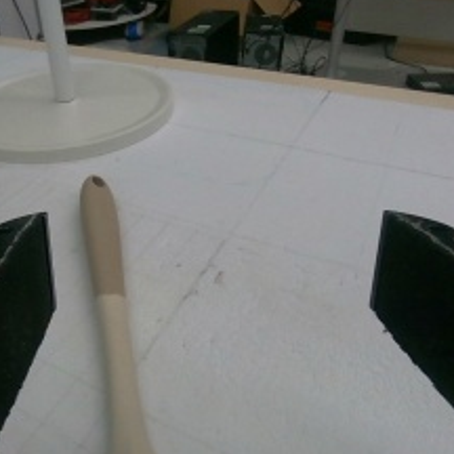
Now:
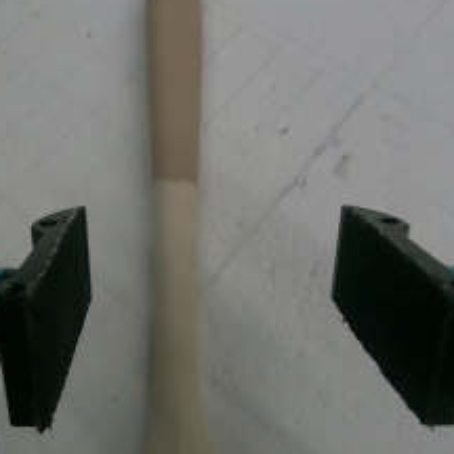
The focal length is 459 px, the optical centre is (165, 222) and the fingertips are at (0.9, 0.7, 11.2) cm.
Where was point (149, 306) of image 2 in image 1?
[102, 380]
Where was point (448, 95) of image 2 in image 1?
[276, 232]
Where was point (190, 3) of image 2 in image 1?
[108, 205]
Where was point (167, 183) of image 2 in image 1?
[104, 297]
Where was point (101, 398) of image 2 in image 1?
[71, 447]
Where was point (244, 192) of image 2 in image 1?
[158, 302]
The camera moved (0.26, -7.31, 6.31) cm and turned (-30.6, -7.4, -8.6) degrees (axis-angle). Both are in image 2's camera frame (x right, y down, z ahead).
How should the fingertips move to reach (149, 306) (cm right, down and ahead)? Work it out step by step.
Match in image 1: (102, 380)
Lens distortion: small
With the camera's turn undone = (102, 380) rotated by (30.6, 7.4, 8.6) degrees = (160, 122)
Shift in y = 122 - 306 = -184 px
Pixels from centre = 122 - 222 = -100 px
Depth = (focal length × move down - pixels from centre × move ahead) / shift = (459 × (-7.31) - (-100) × 6.31) / (-184) = (-3355.29 - (-631)) / (-184) = -2724.29 / (-184) = 14.8 cm
Right of the camera = (x - centre x) × depth / focal length = (149 - 165) × 14.8 / 459 = -0.5 cm
Down from the camera = (y - centre y) × depth / focal length = (306 - 222) × 14.8 / 459 = 2.7 cm
Offset = (right, down, depth) - fingertips = (-0.5, 2.7, 14.8) - (0.9, 0.7, 11.2) = (-1.4, 2.0, 3.6) cm
Between the fingers? no
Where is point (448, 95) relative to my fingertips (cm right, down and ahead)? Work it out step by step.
Match in image 1: (276, 232)
Lens distortion: small
With the camera's turn undone = (276, 232) rotated by (30.6, 7.4, 8.6) degrees = (380, -15)
Shift in y = -15 - 95 = -110 px
Pixels from centre = -15 - 222 = -237 px
Depth = (focal length × move down - pixels from centre × move ahead) / shift = (459 × (-7.31) - (-237) × 6.31) / (-110) = (-3355.29 - (-1495.47)) / (-110) = -1859.82 / (-110) = 16.9 cm
Right of the camera = (x - centre x) × depth / focal length = (448 - 165) × 16.9 / 459 = 10.4 cm
Down from the camera = (y - centre y) × depth / focal length = (95 - 222) × 16.9 / 459 = -4.7 cm
Offset = (right, down, depth) - fingertips = (10.4, -4.7, 16.9) - (0.9, 0.7, 11.2) = (9.5, -5.4, 5.7) cm
Between the fingers? no
